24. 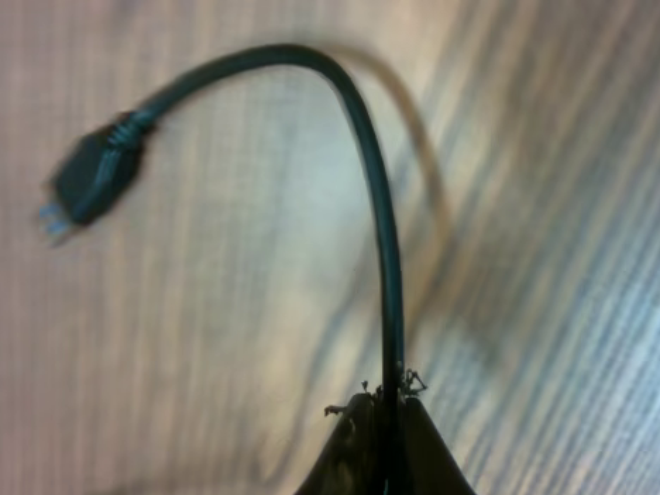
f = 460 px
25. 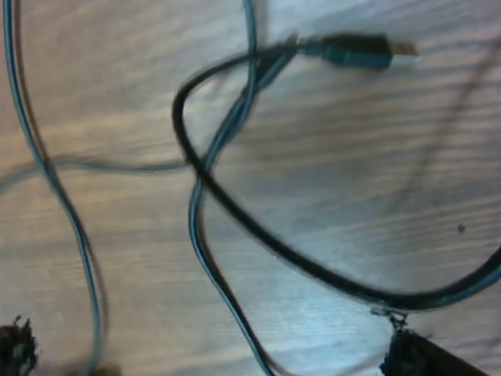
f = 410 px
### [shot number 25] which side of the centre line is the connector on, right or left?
right

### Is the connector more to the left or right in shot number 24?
left

